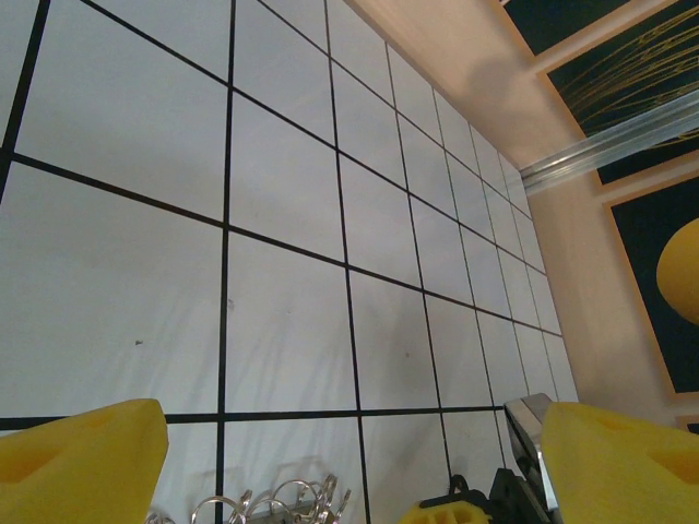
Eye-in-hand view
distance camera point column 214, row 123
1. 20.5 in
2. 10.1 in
2.

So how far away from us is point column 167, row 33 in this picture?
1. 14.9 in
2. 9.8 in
2.

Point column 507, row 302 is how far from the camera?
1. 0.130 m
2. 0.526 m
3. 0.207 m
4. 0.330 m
2.

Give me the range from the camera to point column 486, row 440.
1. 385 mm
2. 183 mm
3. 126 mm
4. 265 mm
1.

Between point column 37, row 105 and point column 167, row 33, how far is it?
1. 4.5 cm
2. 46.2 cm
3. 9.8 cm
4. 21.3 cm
3.

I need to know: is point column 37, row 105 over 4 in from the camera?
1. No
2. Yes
2.

